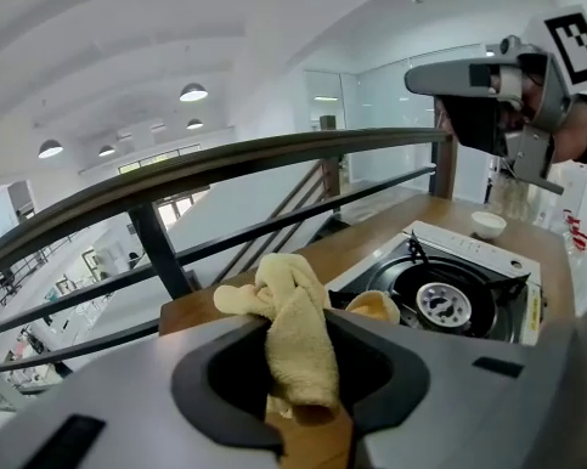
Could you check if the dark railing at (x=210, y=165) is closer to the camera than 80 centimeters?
yes
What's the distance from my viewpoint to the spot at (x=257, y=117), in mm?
Looks like 3791 millimeters.
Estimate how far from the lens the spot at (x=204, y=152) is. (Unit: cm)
It's 35.9 centimeters away.
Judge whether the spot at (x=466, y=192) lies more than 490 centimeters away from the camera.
no
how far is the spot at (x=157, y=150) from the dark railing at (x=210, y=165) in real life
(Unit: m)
6.182 meters or so.
